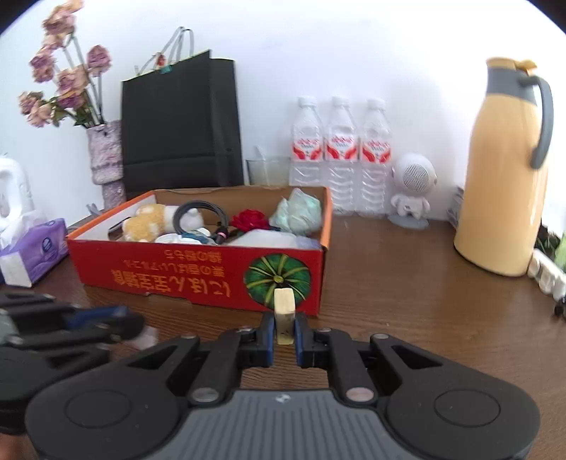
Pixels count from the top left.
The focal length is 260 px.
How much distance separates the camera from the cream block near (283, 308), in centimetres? Roughly 13.4 cm.
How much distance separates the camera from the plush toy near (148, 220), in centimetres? Roughly 36.4 cm.
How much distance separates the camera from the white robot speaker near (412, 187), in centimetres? Roughly 41.4 cm.
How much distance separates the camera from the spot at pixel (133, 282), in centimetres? Roughly 25.9 cm.
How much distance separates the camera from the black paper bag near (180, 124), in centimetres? Roughly 41.5 cm.
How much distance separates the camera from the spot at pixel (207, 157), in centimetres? Roughly 42.9 cm.
